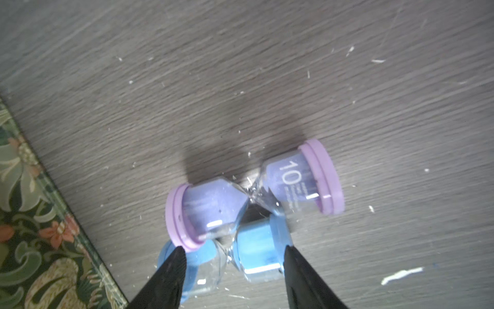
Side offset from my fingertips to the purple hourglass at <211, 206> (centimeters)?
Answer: 2.1 centimeters to the left
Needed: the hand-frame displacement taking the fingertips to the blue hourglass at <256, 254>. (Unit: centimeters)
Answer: 1.0 centimeters to the right, 2.3 centimeters down, 1.6 centimeters forward
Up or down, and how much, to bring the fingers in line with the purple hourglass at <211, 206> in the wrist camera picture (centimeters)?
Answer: 0.9 centimeters up
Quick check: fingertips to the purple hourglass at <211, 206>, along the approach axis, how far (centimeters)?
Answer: about 2.5 centimeters
